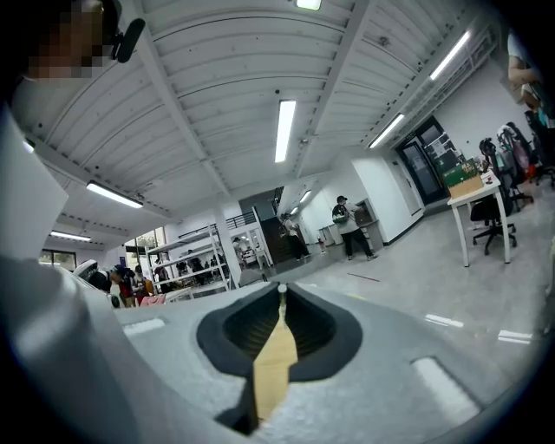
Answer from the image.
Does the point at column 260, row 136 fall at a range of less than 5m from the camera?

yes

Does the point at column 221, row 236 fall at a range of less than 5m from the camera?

yes

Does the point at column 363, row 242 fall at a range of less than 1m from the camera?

no

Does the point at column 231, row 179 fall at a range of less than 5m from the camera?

yes

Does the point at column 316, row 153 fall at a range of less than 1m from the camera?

no

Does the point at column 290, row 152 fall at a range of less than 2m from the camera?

no

